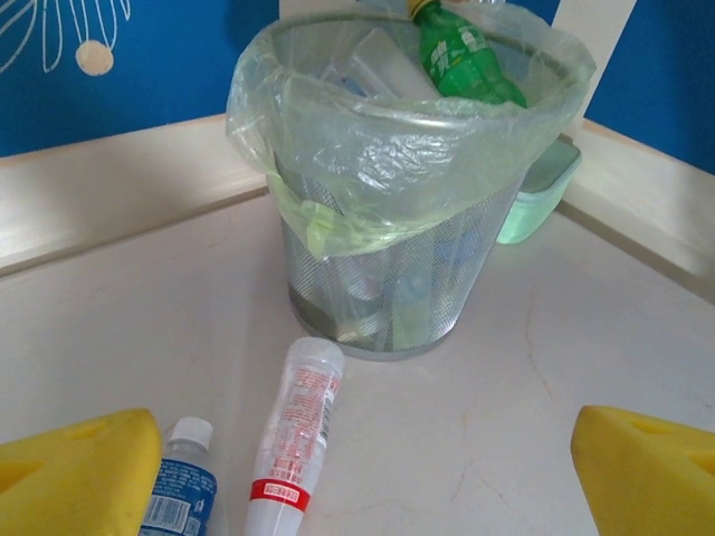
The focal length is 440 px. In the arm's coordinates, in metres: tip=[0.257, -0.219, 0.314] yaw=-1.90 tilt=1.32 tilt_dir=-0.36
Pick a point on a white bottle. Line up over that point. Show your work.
White bottle: pixel (297, 423)
Going straight down, the gripper lands: below the picture
Error right in the picture ≈ -0.030 m
Error up in the picture ≈ 0.140 m
Picture right, in the arm's axes = (cos(yaw), sin(yaw)) = (cos(-1.90), sin(-1.90)) = (-0.323, -0.946)
Picture up, in the arm's axes = (-sin(yaw), cos(yaw)) = (0.946, -0.323)
Move = error right · picture right + error up · picture up = -0.030 · (-0.323, -0.946) + 0.140 · (0.946, -0.323) = (0.142, -0.017) m
Goal = tip + move = (0.257, -0.219) + (0.142, -0.017) = (0.399, -0.236) m
Length of the move = √(0.142² + (-0.017)²) = 0.143 m
Lined up before moving (within 0.02 m)? 0.143 ≥ 0.02, so no
